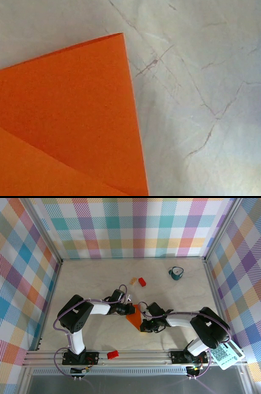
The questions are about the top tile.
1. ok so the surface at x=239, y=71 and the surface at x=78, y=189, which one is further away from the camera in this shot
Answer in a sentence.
Of the surface at x=239, y=71 and the surface at x=78, y=189, the one sitting further away is the surface at x=239, y=71.
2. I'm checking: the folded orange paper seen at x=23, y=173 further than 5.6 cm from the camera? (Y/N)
Y
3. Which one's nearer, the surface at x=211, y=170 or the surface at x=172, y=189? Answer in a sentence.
Of the two, the surface at x=211, y=170 and the surface at x=172, y=189, the one nearest the camera is the surface at x=172, y=189.
